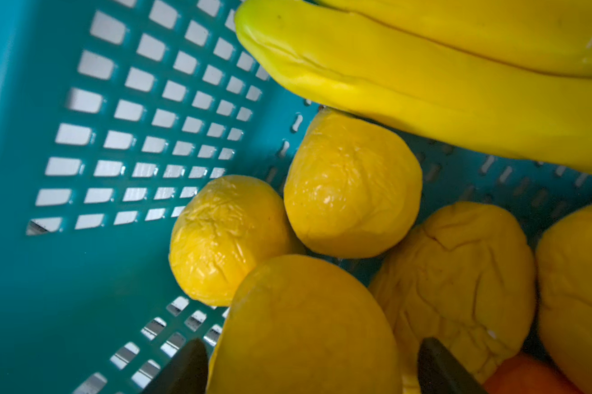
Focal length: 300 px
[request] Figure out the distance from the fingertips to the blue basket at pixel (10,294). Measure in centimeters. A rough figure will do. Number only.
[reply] 10
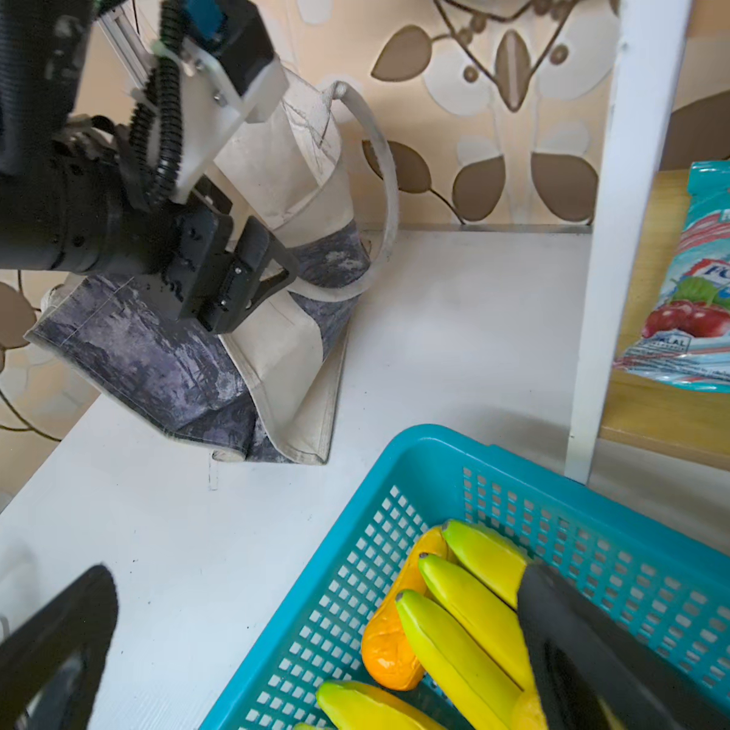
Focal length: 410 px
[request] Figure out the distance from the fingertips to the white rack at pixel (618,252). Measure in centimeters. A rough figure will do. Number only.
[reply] 13
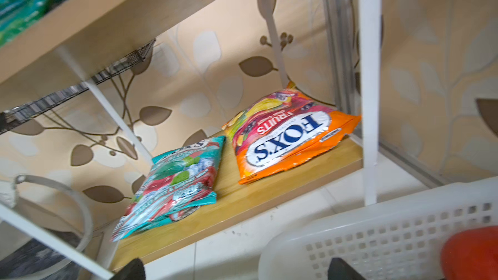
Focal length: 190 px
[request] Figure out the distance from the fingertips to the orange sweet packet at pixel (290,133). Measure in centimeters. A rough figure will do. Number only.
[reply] 15
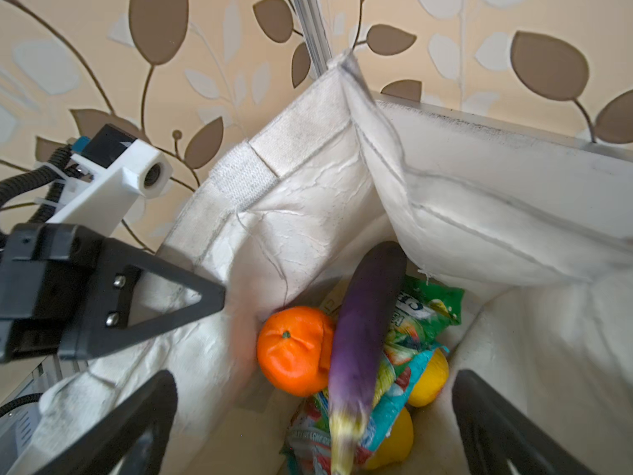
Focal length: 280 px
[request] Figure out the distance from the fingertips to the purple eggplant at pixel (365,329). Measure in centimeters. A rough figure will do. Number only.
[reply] 11
